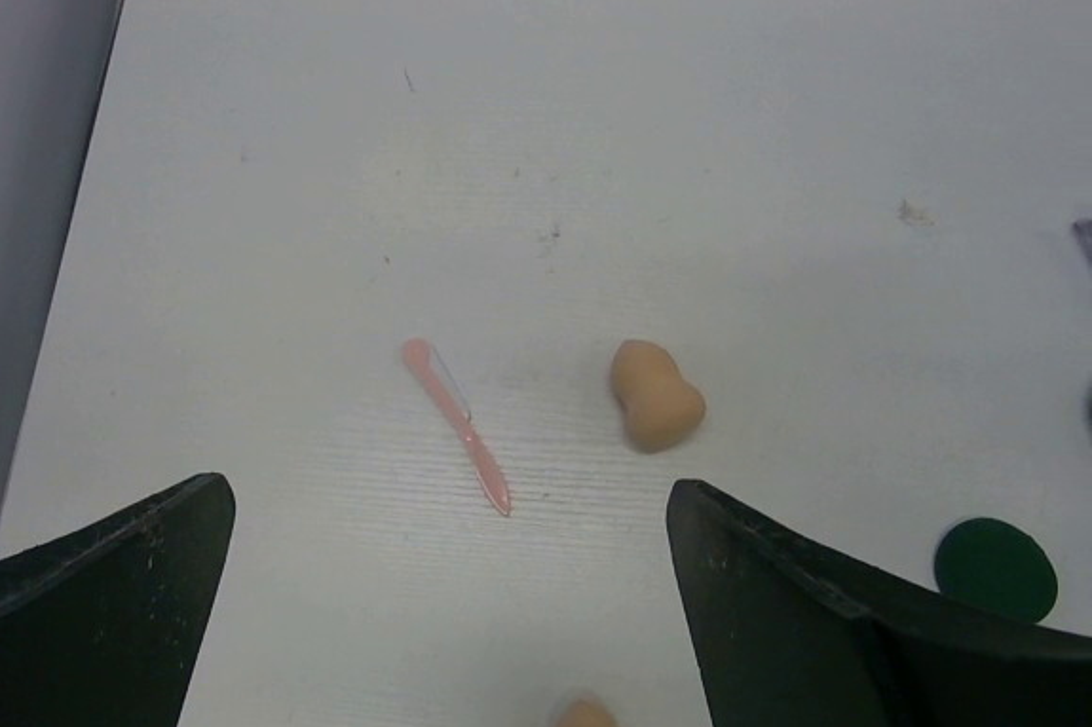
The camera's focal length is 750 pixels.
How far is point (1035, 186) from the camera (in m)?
0.39
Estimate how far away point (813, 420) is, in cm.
37.4
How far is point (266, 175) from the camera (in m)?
0.43
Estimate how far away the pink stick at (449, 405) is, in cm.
39.8
